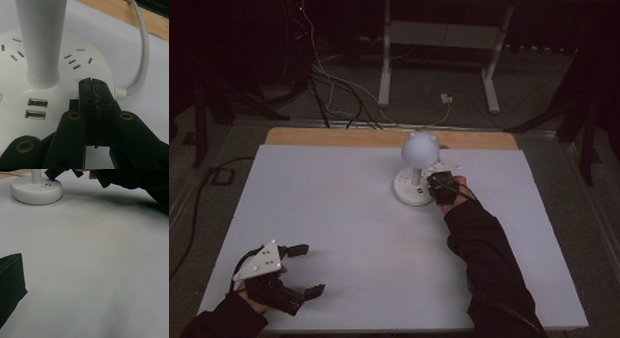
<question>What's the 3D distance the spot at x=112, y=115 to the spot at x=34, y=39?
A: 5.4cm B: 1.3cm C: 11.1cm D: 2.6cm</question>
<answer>A</answer>
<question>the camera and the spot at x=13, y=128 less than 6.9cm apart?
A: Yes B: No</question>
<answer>B</answer>
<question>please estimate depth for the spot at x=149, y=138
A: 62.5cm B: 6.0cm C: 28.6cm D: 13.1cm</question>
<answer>B</answer>
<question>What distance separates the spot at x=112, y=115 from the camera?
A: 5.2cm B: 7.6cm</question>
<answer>B</answer>
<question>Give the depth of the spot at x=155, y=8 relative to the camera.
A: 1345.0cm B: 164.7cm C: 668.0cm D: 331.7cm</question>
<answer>B</answer>
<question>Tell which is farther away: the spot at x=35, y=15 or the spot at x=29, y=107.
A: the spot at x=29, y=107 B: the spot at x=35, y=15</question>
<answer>A</answer>
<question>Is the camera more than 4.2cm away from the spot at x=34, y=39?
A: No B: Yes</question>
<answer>B</answer>
